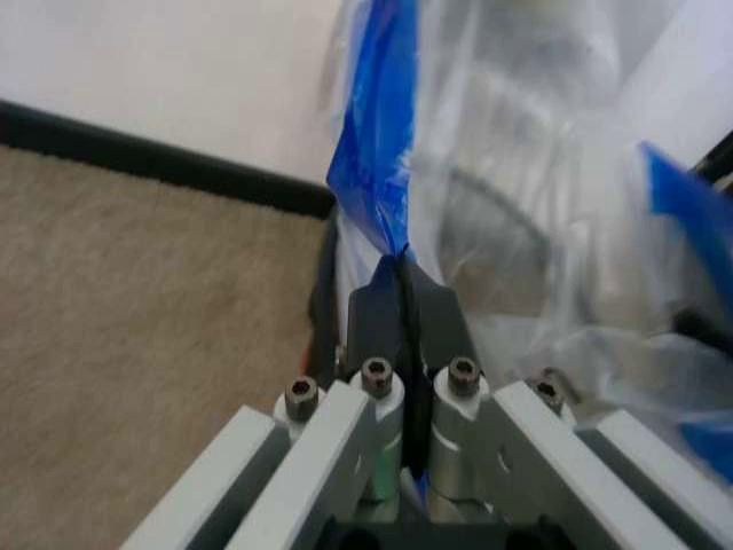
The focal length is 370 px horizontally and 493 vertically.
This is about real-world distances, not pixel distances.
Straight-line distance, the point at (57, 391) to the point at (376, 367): 42 cm.
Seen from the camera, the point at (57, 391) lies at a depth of 37 cm.
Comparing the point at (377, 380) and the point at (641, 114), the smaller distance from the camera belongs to the point at (377, 380).
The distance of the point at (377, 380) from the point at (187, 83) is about 44 cm.
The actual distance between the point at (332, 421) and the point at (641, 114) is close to 66 cm.
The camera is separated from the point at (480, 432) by 8 cm.
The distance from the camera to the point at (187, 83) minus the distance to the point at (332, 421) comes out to 36 cm.
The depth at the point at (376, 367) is 9 cm.
